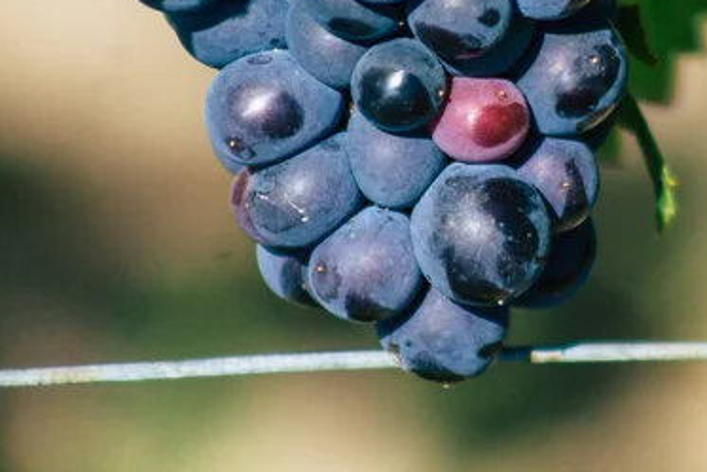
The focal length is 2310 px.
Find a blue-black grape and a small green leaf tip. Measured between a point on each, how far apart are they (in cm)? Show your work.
Blue-black grape: at (482, 234), depth ~ 25.0 cm
Small green leaf tip: at (651, 160), depth ~ 28.6 cm
Gap in the image plane ~ 2.2 cm
Depth gap = 28.6 - 25.0 = 3.6 cm
Distance = sqrt(gap in the image plane**2 + depth gap**2) = sqrt(2.2**2 + 3.6**2) = 4.2 cm
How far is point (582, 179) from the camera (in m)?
0.260
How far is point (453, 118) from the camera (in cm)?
25.4
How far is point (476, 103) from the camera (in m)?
0.253
